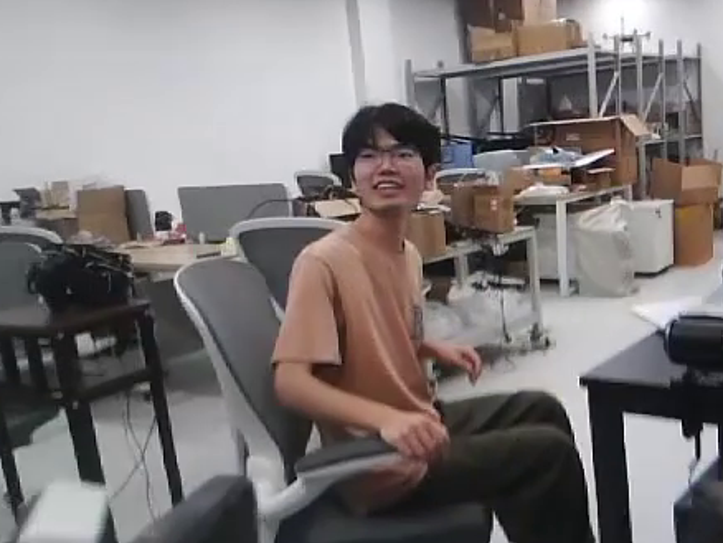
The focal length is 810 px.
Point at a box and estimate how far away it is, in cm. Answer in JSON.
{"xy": [563, 35], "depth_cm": 615.1}
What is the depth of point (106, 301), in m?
2.262
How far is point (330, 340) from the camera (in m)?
1.633
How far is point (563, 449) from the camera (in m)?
1.755
